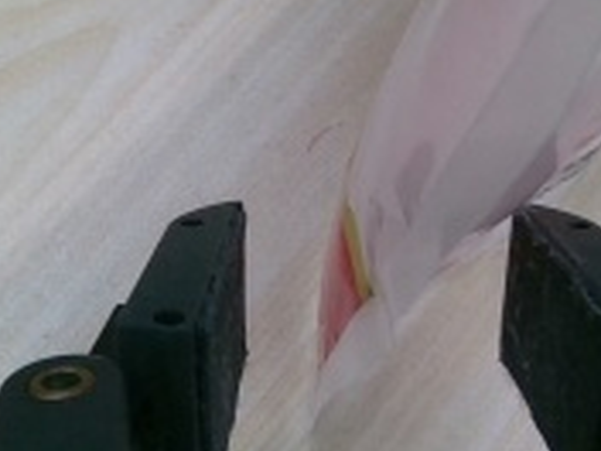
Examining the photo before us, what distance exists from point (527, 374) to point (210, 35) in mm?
124

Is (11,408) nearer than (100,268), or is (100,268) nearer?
(11,408)

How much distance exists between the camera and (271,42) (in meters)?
0.191

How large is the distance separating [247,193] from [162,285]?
3.35 inches

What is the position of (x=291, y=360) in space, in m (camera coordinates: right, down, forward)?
(-0.002, 0.028, 0.155)

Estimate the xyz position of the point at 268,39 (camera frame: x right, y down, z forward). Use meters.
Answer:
(-0.008, -0.047, 0.191)

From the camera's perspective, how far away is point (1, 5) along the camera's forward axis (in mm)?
189

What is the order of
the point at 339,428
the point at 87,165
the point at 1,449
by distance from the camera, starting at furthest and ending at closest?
1. the point at 87,165
2. the point at 339,428
3. the point at 1,449

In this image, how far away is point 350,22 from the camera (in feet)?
0.643

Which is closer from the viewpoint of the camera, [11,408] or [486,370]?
[11,408]

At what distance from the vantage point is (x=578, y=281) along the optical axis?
0.279ft

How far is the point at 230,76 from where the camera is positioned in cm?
18.5

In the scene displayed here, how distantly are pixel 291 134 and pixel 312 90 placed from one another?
0.046ft

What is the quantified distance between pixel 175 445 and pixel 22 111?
0.118 meters

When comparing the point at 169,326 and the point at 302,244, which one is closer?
the point at 169,326

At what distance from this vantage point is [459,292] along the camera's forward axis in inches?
6.48

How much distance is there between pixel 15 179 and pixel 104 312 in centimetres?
3.8

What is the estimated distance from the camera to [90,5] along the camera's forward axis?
0.191 metres

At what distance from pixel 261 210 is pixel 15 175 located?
2.17 inches

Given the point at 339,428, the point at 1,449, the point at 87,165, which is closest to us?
the point at 1,449

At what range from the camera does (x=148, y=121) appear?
17.8 cm

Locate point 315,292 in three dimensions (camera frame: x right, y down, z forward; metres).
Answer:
(0.003, 0.015, 0.162)

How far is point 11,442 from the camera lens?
0.066 meters
